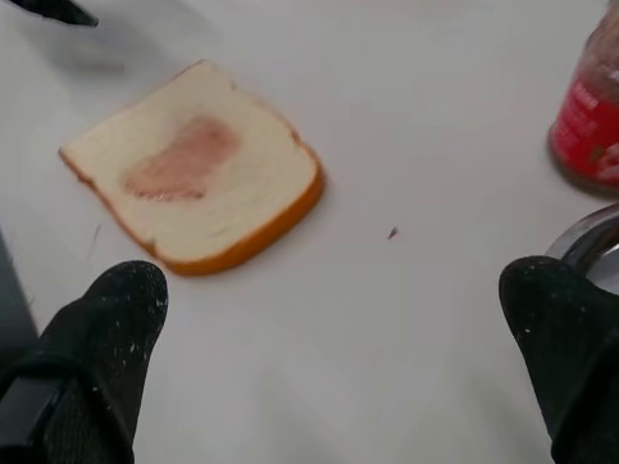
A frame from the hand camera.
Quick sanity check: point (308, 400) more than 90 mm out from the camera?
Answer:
yes
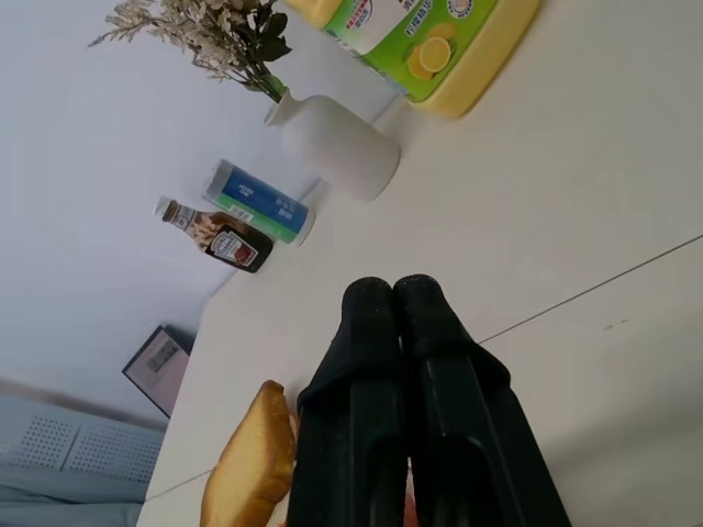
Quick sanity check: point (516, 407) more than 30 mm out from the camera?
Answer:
yes
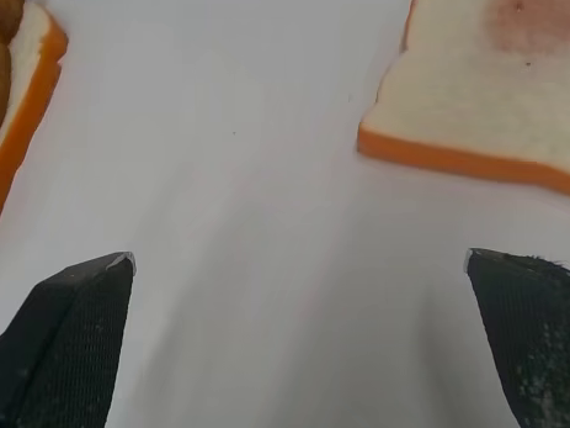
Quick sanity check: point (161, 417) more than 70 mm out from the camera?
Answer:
yes
